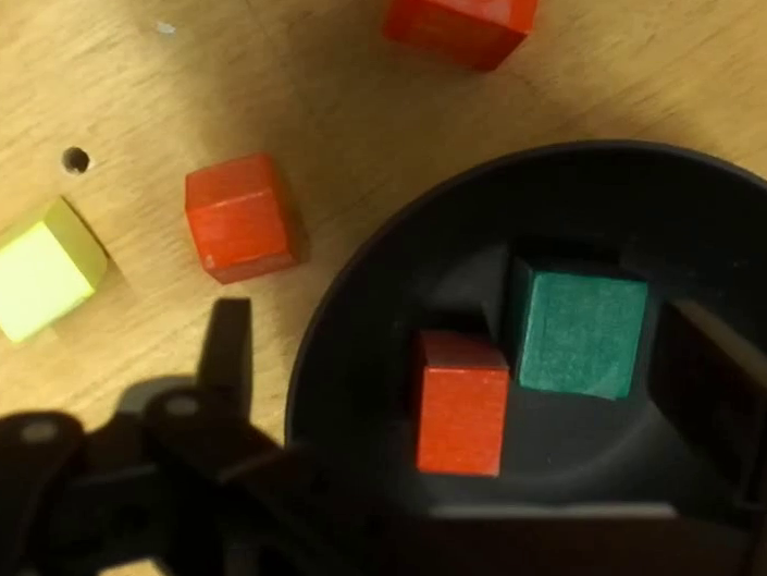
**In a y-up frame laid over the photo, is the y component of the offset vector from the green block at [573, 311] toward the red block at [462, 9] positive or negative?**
Positive.

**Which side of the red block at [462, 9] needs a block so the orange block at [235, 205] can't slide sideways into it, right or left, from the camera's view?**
Left.

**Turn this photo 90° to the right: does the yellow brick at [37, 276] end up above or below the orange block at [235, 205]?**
Above.

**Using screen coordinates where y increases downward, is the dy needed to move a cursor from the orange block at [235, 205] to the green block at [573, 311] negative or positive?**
Positive.

